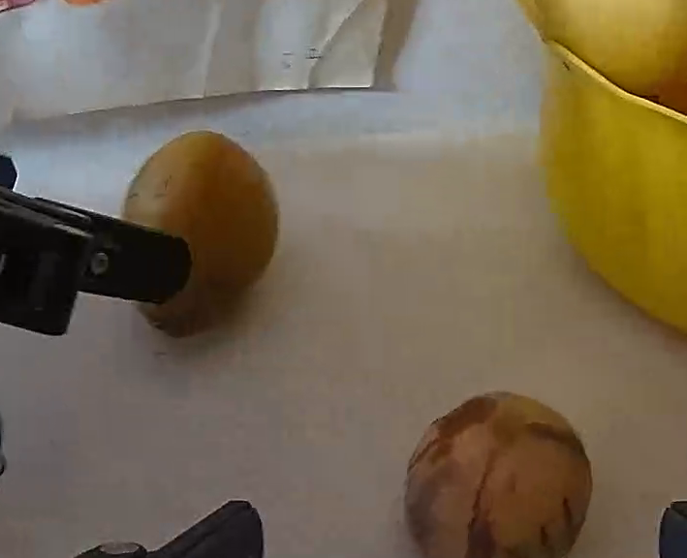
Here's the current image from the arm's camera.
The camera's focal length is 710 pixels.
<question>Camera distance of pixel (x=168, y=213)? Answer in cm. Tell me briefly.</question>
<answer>The estimated depth of pixel (x=168, y=213) from the camera is 21.7 cm.</answer>
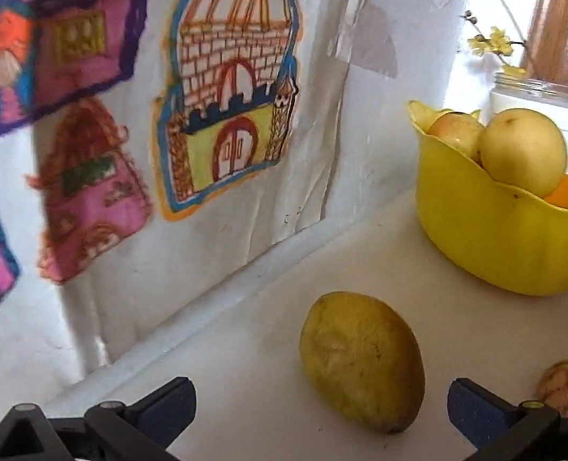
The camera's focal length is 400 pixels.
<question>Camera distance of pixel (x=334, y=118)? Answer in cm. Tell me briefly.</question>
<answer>The estimated depth of pixel (x=334, y=118) from the camera is 23.3 cm.</answer>
